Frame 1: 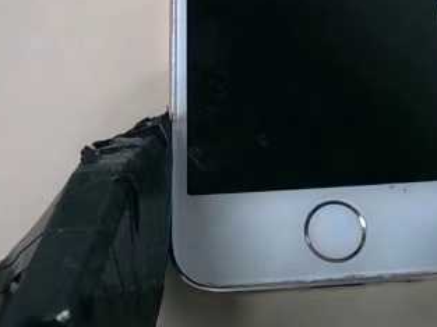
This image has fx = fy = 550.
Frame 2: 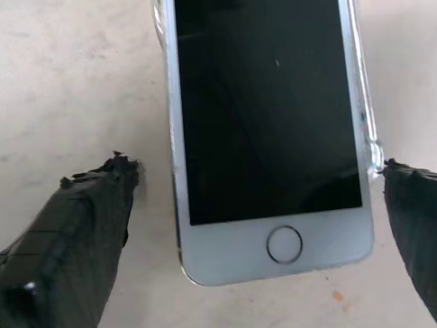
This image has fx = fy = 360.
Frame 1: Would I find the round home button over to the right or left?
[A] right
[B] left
A
